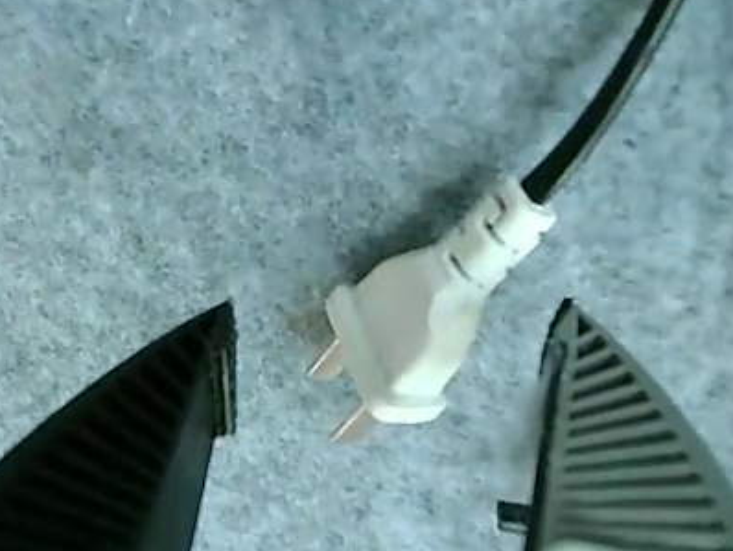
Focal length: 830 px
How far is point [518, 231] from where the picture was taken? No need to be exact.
12 centimetres
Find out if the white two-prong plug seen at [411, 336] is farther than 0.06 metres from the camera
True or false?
True
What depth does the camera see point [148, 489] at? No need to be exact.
9 centimetres
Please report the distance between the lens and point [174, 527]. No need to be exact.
10 centimetres
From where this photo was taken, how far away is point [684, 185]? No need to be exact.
12 centimetres
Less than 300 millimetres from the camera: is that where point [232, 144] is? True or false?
True
